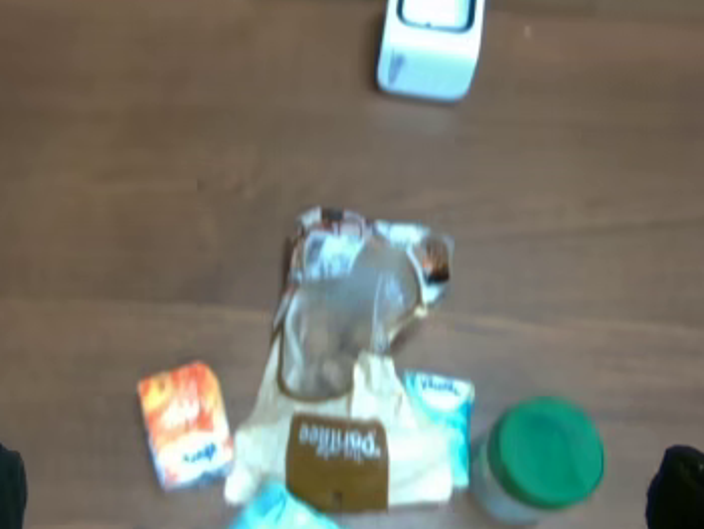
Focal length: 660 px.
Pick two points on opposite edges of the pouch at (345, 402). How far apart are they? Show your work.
Real span ~ 20.7 cm
Edges: (336, 509), (362, 218)
Apparent span = sqrt((362 - 336)**2 + (509 - 218)**2) = 292 px
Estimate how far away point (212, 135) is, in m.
0.601
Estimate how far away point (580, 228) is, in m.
0.581
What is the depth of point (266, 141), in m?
0.603
